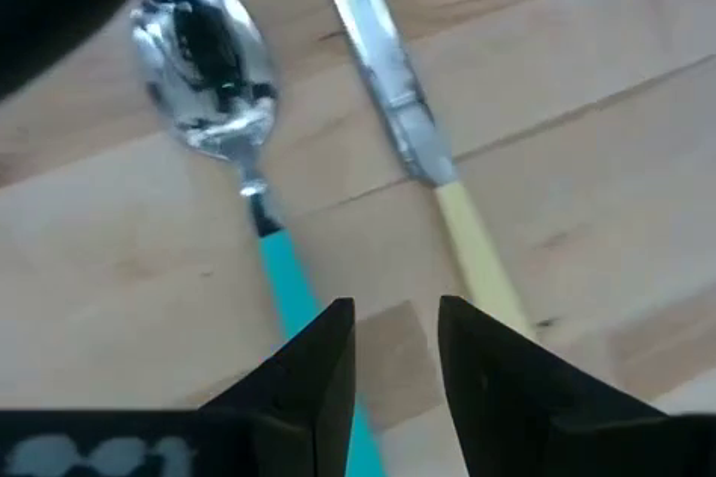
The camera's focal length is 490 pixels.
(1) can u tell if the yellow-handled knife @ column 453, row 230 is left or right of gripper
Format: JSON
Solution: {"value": "right"}
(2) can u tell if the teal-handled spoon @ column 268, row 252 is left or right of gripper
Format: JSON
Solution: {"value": "left"}
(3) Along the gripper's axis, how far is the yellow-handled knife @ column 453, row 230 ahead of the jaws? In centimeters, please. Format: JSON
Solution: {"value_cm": 7.2}
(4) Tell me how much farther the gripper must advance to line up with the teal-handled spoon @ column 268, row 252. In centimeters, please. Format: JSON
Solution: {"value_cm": 5.4}
